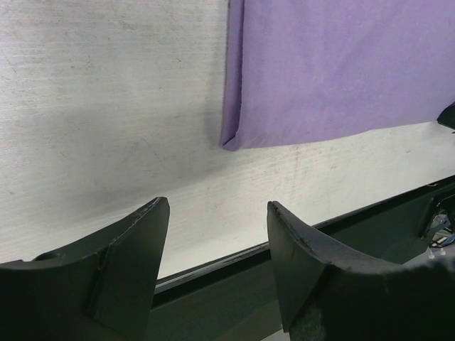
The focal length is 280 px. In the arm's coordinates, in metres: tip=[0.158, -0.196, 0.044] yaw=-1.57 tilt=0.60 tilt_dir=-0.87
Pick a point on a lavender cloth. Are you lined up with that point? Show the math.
Lavender cloth: at (321, 70)
Spot straight below the gripper: (194, 178)
Offset right in the image: about 0.086 m
Offset up in the image: about 0.059 m
Image right, in the arm's axes = (cos(yaw), sin(yaw)) = (cos(-1.57), sin(-1.57)) = (0.001, -1.000)
Image up, in the arm's axes = (-sin(yaw), cos(yaw)) = (1.000, 0.001)
Move = offset right * image right + offset up * image up = 0.086 * (0.001, -1.000) + 0.059 * (1.000, 0.001) = (0.059, -0.086) m
Goal = tip + move = (0.158, -0.196) + (0.059, -0.086) = (0.217, -0.282) m
Length of the move = sqrt(0.059^2 + (-0.086)^2) = 0.104 m
Lined up (within 0.02 m)? 0.104 >= 0.02, so no
